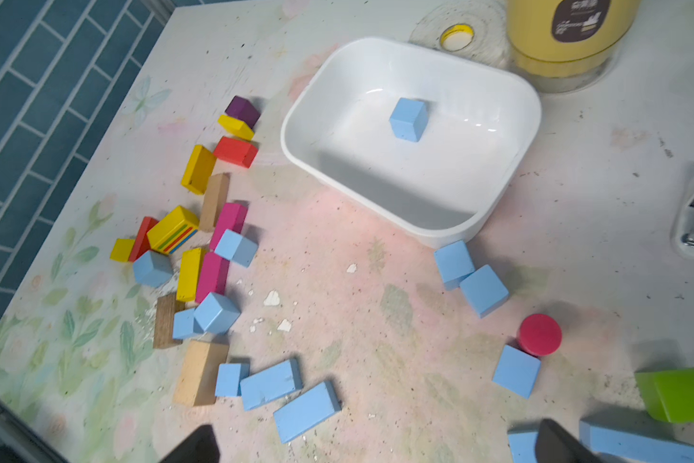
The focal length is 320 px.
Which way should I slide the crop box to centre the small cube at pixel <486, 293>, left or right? Right.
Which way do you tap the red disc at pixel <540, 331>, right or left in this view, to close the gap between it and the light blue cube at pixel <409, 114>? Left.
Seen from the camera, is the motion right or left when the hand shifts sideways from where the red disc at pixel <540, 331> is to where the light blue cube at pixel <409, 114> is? Left.
